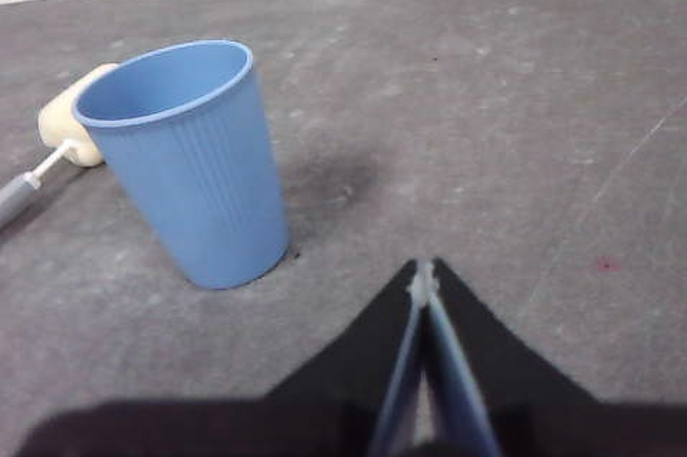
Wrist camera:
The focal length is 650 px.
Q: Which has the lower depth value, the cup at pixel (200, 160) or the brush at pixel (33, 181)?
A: The cup
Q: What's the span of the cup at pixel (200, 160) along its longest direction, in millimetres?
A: About 122 millimetres
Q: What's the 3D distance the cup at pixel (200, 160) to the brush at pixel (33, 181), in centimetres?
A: About 21.1 centimetres
